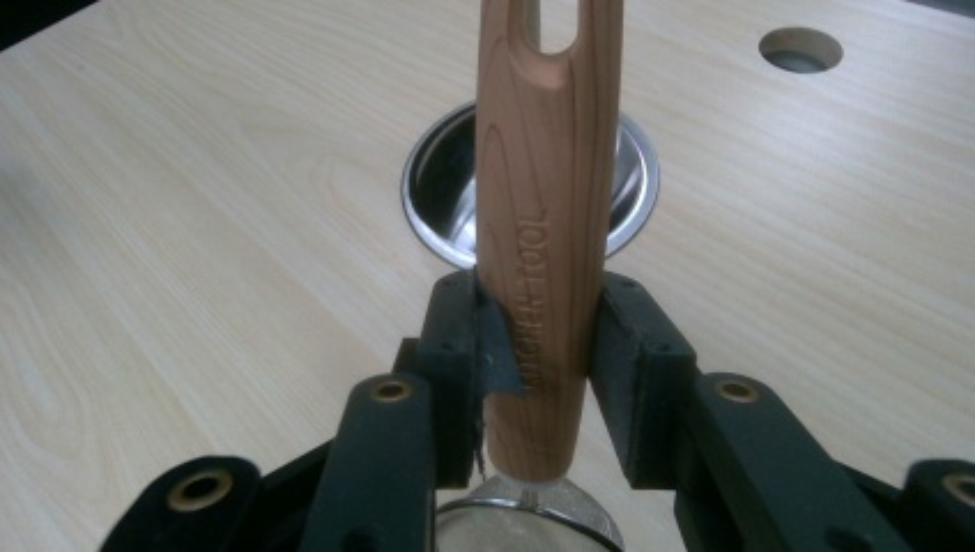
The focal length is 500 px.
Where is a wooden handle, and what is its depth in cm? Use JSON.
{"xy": [546, 95], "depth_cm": 7.5}
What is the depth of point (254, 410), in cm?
23.7
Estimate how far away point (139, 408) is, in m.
0.245
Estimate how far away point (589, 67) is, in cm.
7.4
